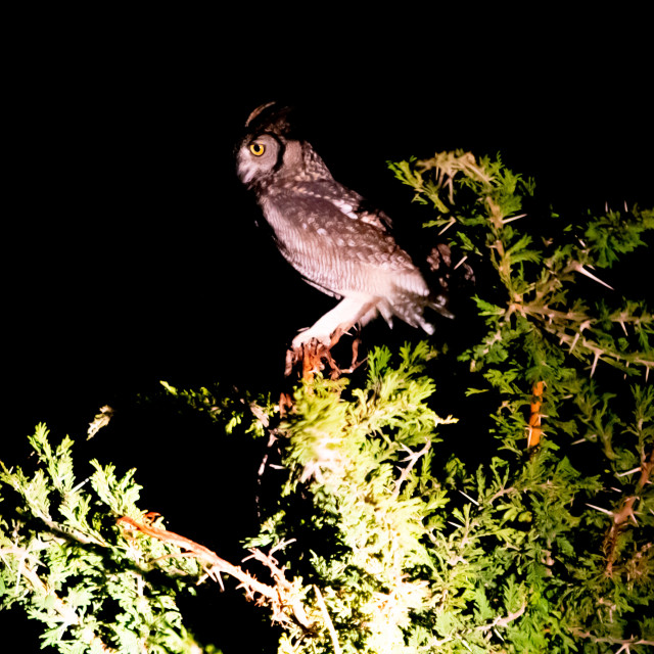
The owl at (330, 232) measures 14 cm across.
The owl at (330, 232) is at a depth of 82 cm.
